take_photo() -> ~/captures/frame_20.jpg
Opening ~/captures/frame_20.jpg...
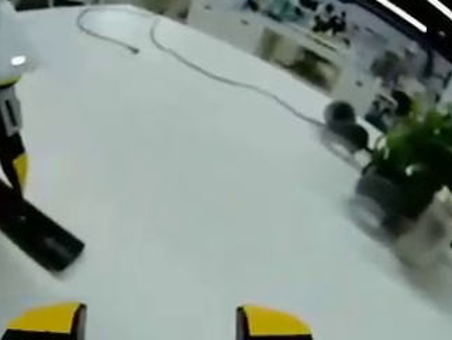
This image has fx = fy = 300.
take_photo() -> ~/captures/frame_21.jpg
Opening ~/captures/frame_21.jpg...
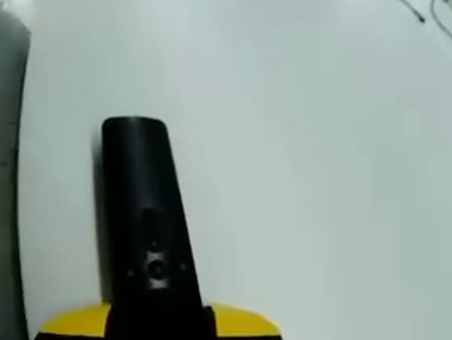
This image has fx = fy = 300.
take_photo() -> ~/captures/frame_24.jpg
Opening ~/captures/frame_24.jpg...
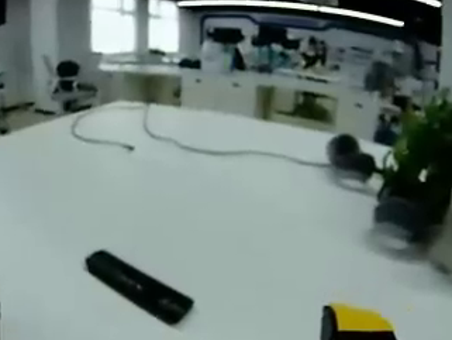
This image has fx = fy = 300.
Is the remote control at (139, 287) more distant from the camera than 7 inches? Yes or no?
Yes.
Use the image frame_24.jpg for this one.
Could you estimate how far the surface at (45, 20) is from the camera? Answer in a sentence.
Relative to the camera, the surface at (45, 20) sits at a depth of 119.7 inches.
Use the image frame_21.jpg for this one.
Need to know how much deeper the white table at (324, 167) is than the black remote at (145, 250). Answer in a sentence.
The distance from the camera to the white table at (324, 167) exceeds that to the black remote at (145, 250) by 2.9 inches.
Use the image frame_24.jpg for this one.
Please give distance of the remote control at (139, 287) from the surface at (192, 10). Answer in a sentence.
The actual distance between the remote control at (139, 287) and the surface at (192, 10) is close to 231.4 inches.
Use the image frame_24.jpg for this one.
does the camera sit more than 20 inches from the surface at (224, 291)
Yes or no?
No.
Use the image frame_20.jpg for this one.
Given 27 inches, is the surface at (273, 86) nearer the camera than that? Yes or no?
No.
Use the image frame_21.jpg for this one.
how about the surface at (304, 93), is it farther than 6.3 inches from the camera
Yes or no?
Yes.
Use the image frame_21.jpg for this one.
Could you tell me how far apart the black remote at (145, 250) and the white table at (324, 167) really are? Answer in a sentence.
The segment joining the black remote at (145, 250) and the white table at (324, 167) has a length of 4.9 inches.
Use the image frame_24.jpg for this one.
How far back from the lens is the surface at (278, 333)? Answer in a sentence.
Seen from the camera, the surface at (278, 333) lies at a depth of 11.4 inches.
